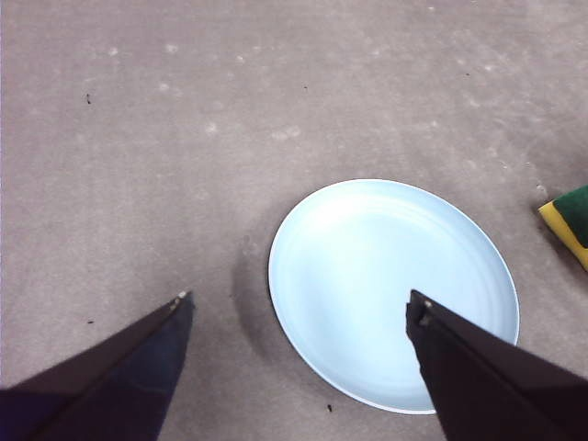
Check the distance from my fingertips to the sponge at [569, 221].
~372 mm
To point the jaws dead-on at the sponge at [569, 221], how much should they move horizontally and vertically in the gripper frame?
right 256 mm and down 69 mm
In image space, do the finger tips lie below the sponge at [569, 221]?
yes
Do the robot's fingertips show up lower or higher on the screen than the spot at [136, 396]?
higher
